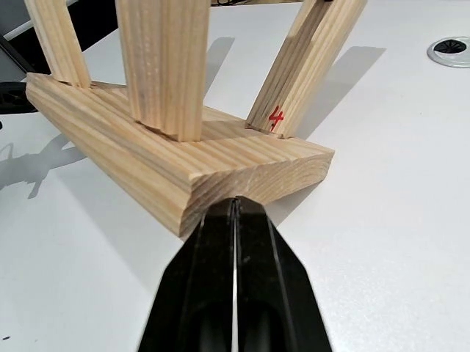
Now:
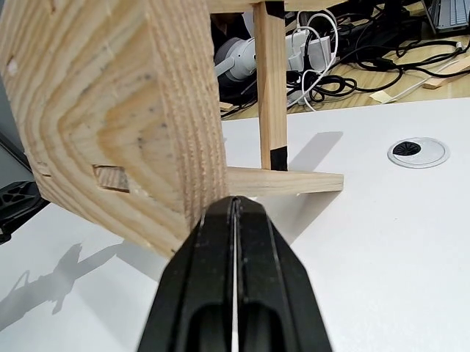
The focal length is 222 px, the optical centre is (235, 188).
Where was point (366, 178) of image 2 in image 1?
[397, 73]
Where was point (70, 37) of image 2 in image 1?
out of view
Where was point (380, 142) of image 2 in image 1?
[421, 38]
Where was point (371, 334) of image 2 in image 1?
[367, 214]
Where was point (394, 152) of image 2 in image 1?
[436, 49]
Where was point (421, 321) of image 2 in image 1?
[425, 206]
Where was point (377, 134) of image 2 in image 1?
[420, 29]
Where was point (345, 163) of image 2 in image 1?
[376, 57]
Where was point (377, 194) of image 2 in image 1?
[407, 89]
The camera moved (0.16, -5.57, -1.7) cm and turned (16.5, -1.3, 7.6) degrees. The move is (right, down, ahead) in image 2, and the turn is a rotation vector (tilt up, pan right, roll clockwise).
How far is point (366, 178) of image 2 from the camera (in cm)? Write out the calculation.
In image 1: (397, 73)
Lens distortion: small
With the camera's turn undone = (397, 73) rotated by (-16.5, 1.3, -7.6) degrees = (376, 126)
Parallax in y = 126 - 178 = -52 px
Pixels from centre = 126 - 188 = -62 px
Depth = (focal length × move down - pixels from centre × move ahead) / parallax = (222 × (-5.57) - (-62) × (-1.7)) / (-52) = (-1236.54 - 105.4) / (-52) = -1341.94 / (-52) = 25.8 cm
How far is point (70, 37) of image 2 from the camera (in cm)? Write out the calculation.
In image 1: out of view, so can't triangulate
Estimated depth ≈ 10.8 cm
